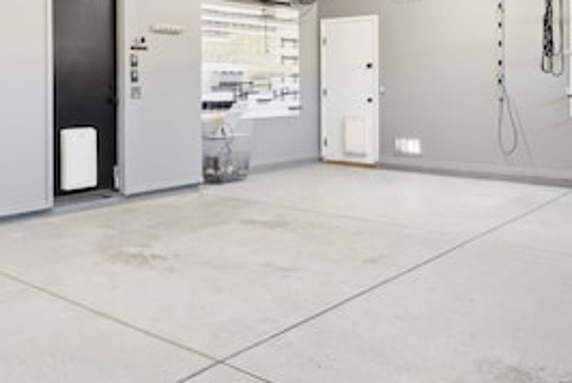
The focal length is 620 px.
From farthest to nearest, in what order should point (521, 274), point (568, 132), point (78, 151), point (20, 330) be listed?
point (568, 132), point (78, 151), point (521, 274), point (20, 330)

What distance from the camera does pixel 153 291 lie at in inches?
142

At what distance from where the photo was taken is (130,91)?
6.03 meters

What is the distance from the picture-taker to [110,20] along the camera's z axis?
5.92 meters

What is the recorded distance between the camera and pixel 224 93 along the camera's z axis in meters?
7.67

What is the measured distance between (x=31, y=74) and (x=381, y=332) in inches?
148

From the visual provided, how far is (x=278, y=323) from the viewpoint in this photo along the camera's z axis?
318cm

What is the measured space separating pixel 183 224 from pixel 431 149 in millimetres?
4259

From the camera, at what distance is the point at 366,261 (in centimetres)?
428

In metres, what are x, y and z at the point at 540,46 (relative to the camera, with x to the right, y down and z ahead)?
(2.96, -1.74, 7.33)

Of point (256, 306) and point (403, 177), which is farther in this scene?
point (403, 177)

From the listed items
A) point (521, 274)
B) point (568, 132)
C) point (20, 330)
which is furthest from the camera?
point (568, 132)

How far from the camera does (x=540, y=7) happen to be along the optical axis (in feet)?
23.9

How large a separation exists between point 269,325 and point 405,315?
717 millimetres

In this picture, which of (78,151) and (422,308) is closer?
(422,308)

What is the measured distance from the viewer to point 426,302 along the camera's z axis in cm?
354

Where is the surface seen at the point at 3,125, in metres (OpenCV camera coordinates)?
(-2.41, -0.56, 5.01)

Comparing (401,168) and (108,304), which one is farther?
(401,168)

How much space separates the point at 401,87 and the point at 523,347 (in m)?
5.86

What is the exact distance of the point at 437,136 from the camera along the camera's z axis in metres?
8.27

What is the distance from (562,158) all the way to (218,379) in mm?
6031

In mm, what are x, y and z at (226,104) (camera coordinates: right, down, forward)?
(-774, -1136, 7727)

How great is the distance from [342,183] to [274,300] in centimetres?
407
